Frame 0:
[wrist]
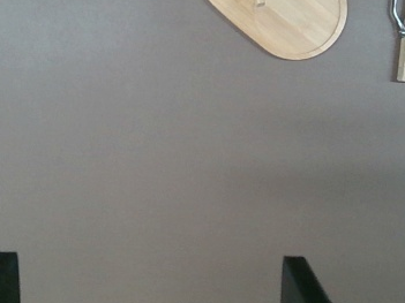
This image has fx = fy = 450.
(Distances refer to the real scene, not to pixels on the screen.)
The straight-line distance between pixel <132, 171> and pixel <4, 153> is 18.7 centimetres.
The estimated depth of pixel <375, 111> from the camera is 64.3 centimetres.
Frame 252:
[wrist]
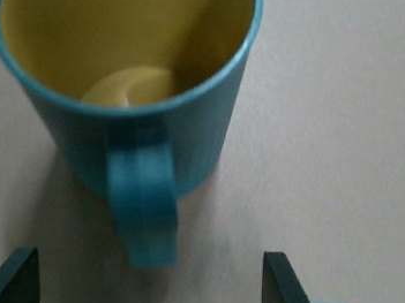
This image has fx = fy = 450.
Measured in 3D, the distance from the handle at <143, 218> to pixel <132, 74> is 12.2 centimetres.
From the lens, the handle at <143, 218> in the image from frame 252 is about 11.9 centimetres away.
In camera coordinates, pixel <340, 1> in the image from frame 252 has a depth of 25.8 centimetres.
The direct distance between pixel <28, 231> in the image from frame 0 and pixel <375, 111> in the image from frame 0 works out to 53.5 centimetres.
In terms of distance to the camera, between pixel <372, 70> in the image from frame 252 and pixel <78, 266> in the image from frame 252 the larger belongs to pixel <372, 70> in the image from frame 252.
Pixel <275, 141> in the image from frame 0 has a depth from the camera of 64.8 centimetres.
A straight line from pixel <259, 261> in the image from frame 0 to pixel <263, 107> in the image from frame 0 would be 22.9 centimetres long.
